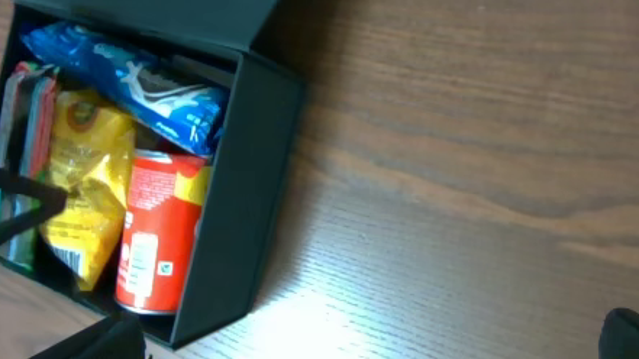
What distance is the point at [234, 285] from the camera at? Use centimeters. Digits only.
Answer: 32.1
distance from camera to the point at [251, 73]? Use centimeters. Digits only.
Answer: 27.3
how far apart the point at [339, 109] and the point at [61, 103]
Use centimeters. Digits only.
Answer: 18.1
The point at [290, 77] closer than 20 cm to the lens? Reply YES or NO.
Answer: NO
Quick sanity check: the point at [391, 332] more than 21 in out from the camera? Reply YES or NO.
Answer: NO
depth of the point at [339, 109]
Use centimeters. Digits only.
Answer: 32.7
